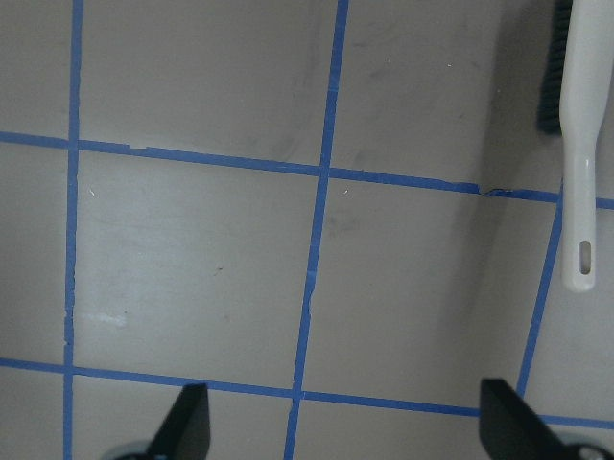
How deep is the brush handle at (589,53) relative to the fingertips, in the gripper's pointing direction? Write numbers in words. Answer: Nine inches
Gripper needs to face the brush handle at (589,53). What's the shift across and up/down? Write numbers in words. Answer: Eight inches right and seven inches up
